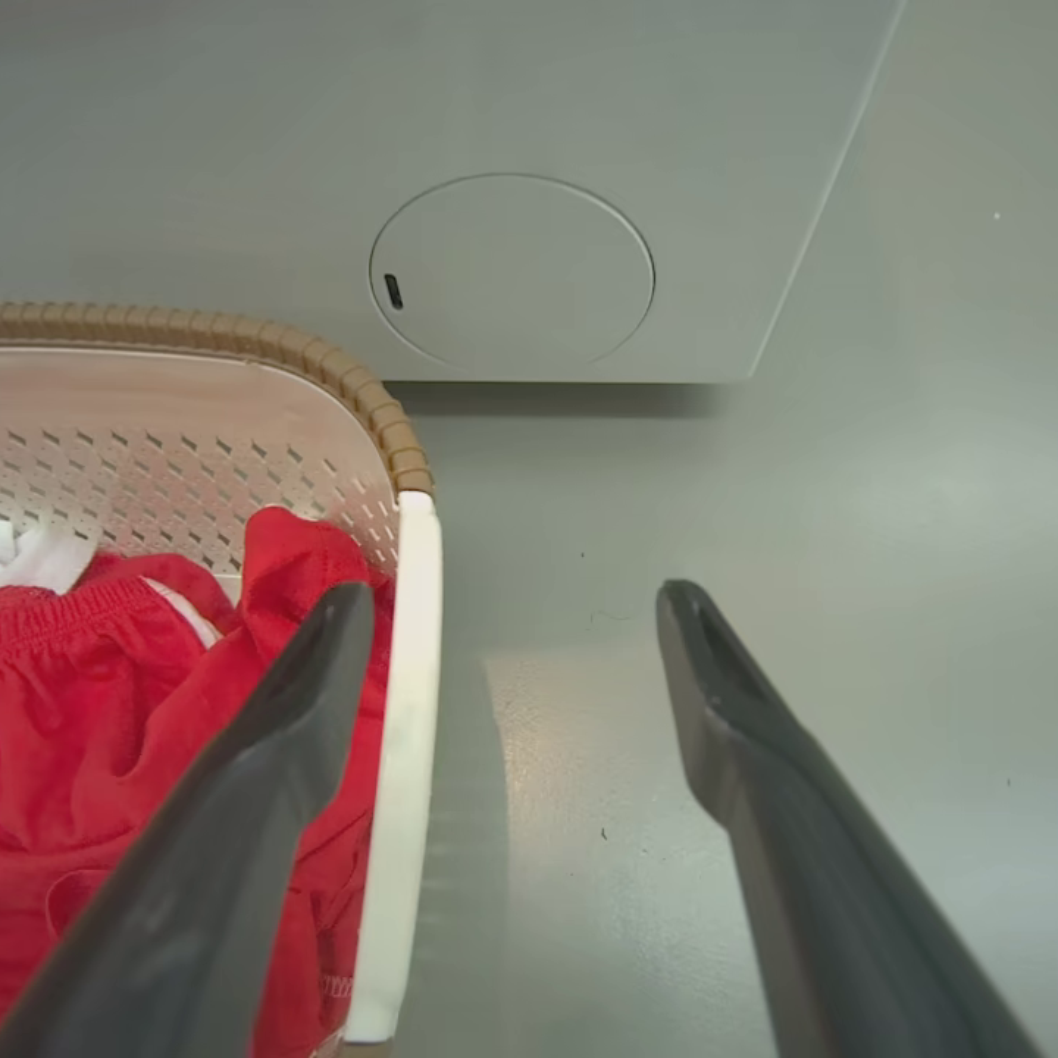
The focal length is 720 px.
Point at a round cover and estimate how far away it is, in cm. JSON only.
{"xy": [509, 274], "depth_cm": 26.3}
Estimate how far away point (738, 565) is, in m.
0.34
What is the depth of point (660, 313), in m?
0.28
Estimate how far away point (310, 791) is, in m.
0.08
